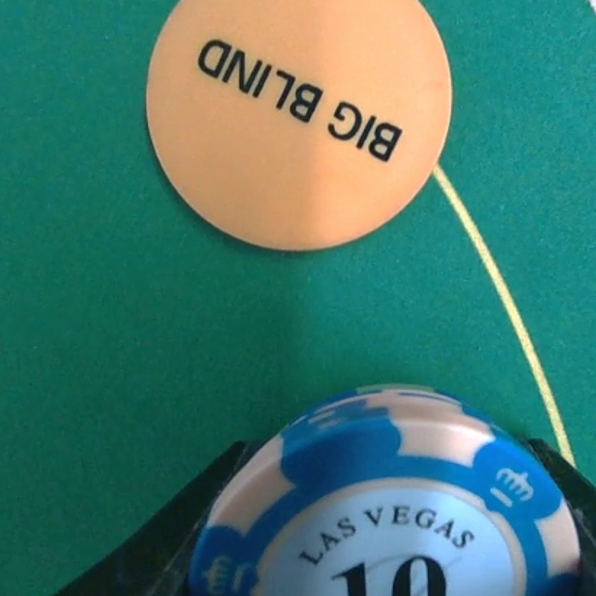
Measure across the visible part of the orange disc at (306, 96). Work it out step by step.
Real size ≈ 4.9 cm
Edge pixels: (147, 96), (450, 96)
Size in pixels = 450 - 147 = 303 px
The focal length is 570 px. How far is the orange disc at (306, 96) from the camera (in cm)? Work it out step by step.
Distance from the camera = focal length × real size / size in pixels = 570 × 4.9 / 303 = 9.2 cm
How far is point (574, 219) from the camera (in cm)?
9.4
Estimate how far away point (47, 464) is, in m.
0.097
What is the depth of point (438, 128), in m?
0.090
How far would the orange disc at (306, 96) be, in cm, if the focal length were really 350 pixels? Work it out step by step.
Distance from the camera = focal length × real size / size in pixels = 350 × 4.9 / 303 = 5.7 cm
